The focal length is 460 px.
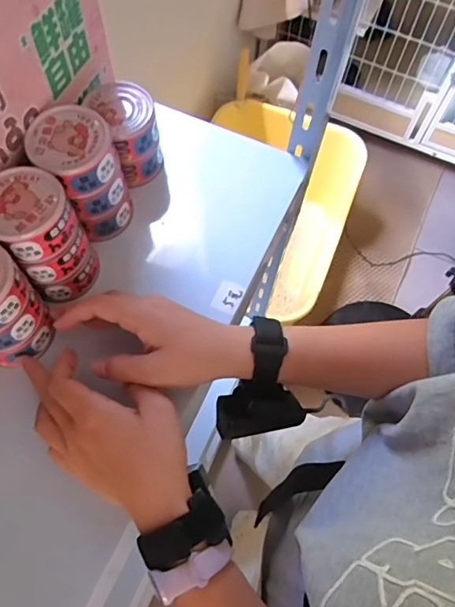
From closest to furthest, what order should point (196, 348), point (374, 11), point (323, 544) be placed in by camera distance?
point (323, 544) → point (196, 348) → point (374, 11)

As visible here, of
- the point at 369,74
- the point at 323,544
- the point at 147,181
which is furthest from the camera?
the point at 369,74

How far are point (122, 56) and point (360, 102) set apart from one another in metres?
0.81

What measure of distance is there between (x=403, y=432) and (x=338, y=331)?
92 millimetres

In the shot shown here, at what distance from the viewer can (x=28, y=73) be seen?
1.174ft

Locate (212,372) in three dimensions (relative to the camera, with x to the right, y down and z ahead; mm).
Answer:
(-11, 52, 342)

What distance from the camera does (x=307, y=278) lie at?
1471 millimetres

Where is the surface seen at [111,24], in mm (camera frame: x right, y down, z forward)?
(-289, -694, 1230)

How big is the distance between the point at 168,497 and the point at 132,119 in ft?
1.05

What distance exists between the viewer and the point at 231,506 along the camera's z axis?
116.3cm

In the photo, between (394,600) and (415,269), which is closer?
(394,600)

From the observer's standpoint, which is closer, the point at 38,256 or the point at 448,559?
the point at 448,559

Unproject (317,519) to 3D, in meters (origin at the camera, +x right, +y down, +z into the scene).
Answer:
(0.066, 0.159, 0.328)

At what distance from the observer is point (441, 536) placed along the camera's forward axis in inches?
9.67

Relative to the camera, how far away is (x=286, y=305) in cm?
145.5

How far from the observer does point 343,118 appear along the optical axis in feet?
5.61

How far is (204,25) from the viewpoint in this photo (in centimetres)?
131.0

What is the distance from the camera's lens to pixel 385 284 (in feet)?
4.86

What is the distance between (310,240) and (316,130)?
105.2 centimetres

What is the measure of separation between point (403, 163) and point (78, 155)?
1.56 m

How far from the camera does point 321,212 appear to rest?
1481mm

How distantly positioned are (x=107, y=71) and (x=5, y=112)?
5.17 inches
